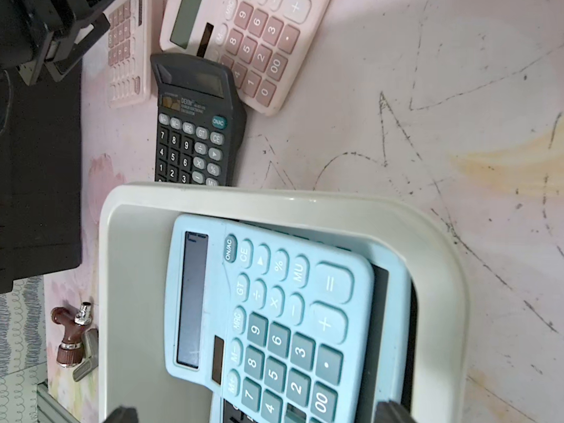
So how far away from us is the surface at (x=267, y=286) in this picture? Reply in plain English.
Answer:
Depth: 22 centimeters.
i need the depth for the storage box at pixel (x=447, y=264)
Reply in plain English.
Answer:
I'd say 11 centimeters.
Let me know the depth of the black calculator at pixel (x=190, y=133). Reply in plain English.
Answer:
35 centimeters.
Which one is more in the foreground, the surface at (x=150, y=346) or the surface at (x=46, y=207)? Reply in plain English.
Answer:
The surface at (x=150, y=346) sits closer.
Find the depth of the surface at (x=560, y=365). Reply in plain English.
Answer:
Its depth is about 21 centimeters.
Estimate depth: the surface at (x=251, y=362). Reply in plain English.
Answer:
About 23 centimeters.
